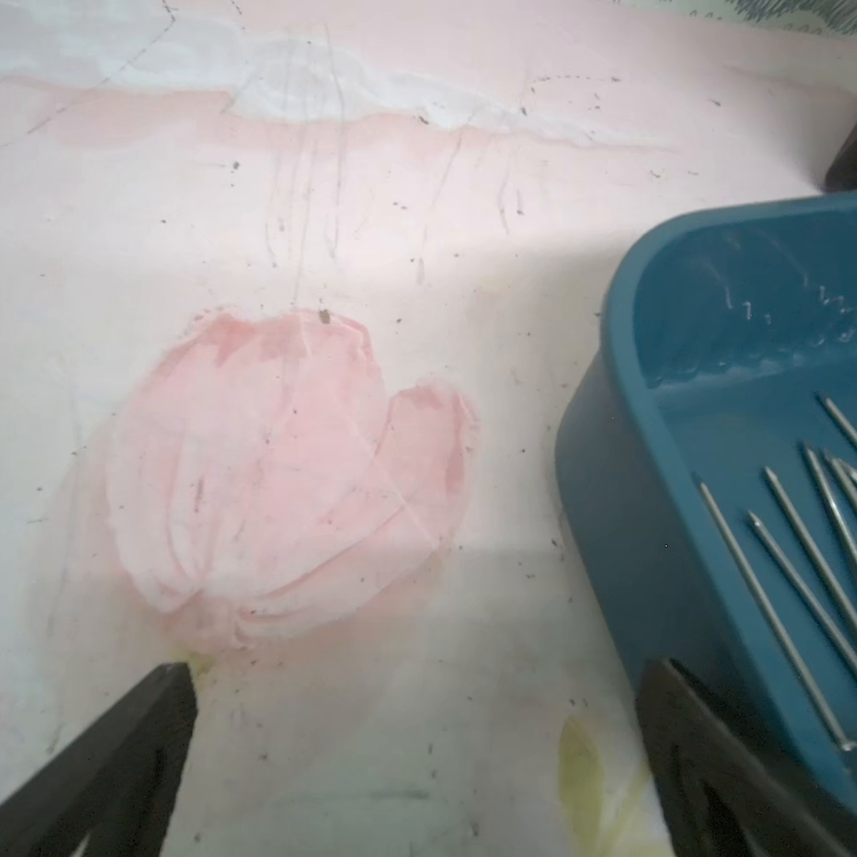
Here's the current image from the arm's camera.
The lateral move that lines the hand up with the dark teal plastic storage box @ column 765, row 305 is 10.9 cm to the right.
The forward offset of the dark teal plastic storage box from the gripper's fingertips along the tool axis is 8.6 cm.
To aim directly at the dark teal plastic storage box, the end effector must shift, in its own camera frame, up.
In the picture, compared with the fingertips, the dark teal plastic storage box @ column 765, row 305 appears higher.
